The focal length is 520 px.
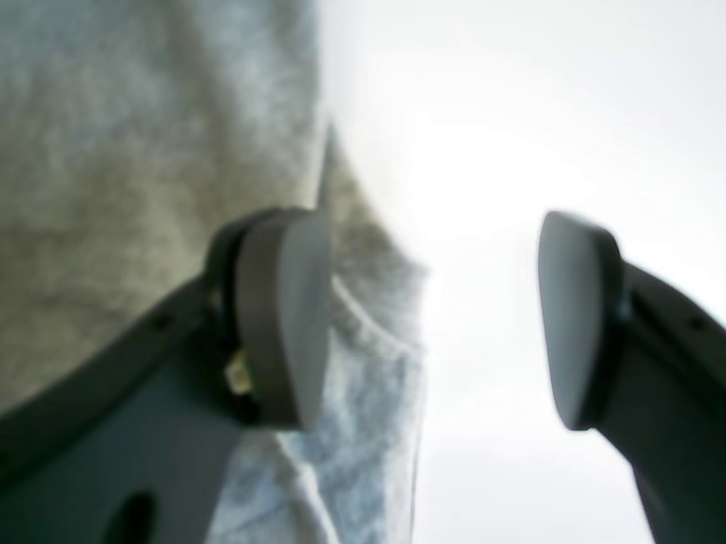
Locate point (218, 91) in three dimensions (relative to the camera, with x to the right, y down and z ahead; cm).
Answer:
(-4.1, -5.2, 15.6)

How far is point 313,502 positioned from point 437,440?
0.141ft

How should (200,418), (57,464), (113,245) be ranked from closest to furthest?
(57,464) → (200,418) → (113,245)

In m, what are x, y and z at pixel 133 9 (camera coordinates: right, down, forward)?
(-0.064, -0.075, 0.158)

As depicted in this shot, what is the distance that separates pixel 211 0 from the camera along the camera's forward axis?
0.155m

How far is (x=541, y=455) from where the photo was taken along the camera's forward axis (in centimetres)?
16.6

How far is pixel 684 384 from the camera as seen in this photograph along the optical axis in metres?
0.064

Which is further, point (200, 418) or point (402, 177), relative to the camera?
point (402, 177)

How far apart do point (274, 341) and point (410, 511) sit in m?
0.111

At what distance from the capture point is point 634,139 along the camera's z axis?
6.23 inches

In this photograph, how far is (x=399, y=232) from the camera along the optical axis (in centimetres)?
16.1

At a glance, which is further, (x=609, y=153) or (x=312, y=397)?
(x=609, y=153)

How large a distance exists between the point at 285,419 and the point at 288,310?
0.019 metres

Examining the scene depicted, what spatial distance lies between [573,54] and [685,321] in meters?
0.118

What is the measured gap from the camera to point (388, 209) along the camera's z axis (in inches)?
6.34

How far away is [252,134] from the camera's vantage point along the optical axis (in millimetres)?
156

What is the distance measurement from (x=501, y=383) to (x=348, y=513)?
64 millimetres

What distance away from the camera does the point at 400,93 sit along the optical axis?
0.159 metres

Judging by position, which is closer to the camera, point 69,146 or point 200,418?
point 200,418

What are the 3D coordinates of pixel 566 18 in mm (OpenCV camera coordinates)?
(64, -80, 156)

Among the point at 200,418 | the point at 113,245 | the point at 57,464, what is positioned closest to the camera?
the point at 57,464

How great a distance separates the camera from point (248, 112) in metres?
0.155
